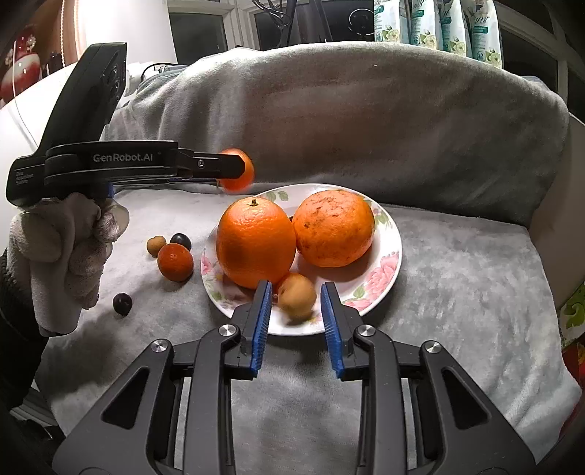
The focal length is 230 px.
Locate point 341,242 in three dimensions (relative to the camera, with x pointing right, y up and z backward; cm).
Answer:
(3.5, -0.8, -16.1)

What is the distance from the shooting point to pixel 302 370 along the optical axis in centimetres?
13.5

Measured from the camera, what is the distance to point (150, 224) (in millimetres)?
306

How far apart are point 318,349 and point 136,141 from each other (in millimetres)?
172

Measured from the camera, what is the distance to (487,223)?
0.20 meters

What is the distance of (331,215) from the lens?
0.547ft

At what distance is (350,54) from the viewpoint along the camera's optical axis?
0.553ft

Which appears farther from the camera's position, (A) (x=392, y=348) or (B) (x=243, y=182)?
(B) (x=243, y=182)

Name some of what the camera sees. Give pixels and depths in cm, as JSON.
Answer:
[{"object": "tan fruit", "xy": [155, 245], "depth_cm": 24.0}, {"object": "small brown fruit", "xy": [296, 297], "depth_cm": 14.0}, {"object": "blanket-covered backrest", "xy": [365, 128], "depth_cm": 21.6}, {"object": "small mandarin", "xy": [175, 262], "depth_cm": 19.8}, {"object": "floral plate", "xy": [388, 255], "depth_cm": 17.2}]

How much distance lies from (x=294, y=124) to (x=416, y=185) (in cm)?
15.9

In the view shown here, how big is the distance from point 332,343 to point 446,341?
0.12 meters

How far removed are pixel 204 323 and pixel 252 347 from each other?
0.417ft

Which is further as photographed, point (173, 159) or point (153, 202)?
point (153, 202)

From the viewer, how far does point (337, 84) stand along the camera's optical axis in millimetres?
195

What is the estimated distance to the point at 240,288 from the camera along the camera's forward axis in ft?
0.59

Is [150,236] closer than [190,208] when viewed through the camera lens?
Yes

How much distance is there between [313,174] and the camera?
0.28 meters

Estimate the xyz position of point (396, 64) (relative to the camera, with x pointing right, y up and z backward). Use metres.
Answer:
(0.100, 0.162, -0.157)
